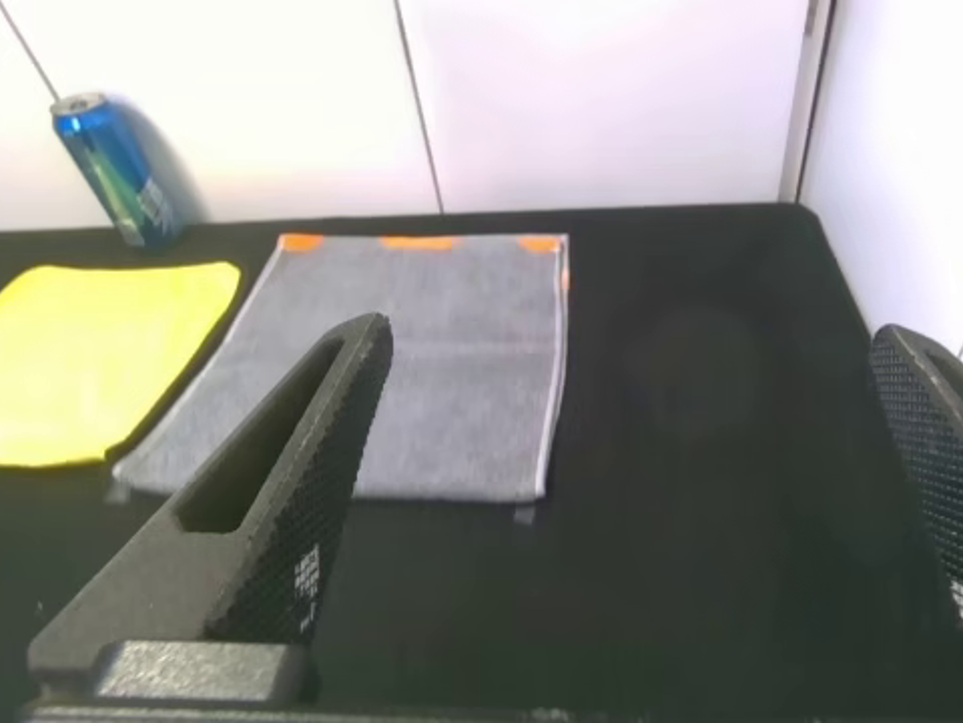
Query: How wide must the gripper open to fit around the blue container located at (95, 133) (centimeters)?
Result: 6.5 cm.
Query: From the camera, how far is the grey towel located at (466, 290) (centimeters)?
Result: 64.7 cm.
